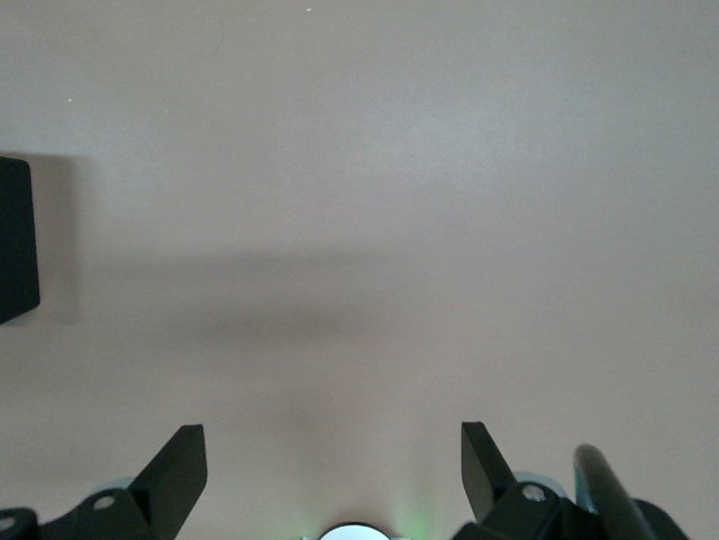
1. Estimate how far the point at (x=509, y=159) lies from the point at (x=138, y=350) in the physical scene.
I get 62.5 cm.
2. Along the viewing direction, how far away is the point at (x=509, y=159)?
The point at (x=509, y=159) sits about 59.7 cm away.
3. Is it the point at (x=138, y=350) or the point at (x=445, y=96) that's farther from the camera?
It's the point at (x=138, y=350).
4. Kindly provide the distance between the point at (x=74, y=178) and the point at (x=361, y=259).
Looks like 43.5 cm.
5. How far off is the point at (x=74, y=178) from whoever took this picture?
63.0 cm from the camera.
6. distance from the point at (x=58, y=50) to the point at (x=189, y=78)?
Around 18.5 cm.
